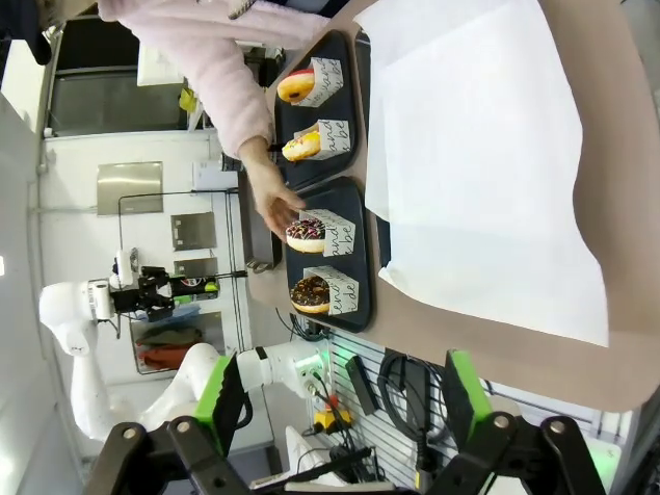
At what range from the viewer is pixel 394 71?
0.47 metres

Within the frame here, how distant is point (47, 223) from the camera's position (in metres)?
3.50

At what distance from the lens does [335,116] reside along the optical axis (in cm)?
64.1

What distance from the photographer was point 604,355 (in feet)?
0.88

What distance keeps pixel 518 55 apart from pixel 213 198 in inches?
169.81

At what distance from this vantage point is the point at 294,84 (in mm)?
618

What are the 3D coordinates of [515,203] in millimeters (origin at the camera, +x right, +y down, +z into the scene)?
(184, -45, 343)

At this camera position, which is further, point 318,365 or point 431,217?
point 318,365

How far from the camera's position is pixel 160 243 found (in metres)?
4.05

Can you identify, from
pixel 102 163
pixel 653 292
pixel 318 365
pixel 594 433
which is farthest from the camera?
pixel 102 163

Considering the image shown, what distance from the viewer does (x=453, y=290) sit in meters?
0.40

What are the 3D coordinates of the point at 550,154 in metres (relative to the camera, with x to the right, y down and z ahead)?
(0.201, -0.086, 0.297)

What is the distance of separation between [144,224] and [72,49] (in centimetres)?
253.8

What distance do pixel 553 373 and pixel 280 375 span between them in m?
0.94

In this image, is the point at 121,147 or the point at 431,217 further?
the point at 121,147

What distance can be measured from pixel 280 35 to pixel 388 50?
336mm

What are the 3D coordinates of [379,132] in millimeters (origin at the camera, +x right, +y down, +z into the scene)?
(68, -158, 499)

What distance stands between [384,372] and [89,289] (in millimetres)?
662

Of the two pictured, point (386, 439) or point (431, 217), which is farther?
point (386, 439)

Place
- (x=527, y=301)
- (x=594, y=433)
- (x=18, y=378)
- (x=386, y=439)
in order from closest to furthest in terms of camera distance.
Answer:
(x=527, y=301), (x=594, y=433), (x=386, y=439), (x=18, y=378)

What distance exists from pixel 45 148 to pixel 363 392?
4548 mm

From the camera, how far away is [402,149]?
0.47 meters

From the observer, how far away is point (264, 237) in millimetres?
1038
